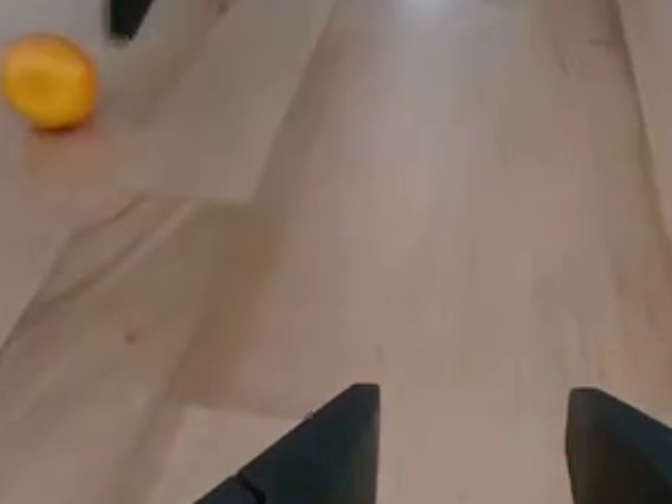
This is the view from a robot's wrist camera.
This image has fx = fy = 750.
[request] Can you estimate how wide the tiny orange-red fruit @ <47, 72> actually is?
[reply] Somewhere near 2.9 cm.
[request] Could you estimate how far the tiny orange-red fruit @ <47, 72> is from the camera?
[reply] Depth: 24.6 cm.
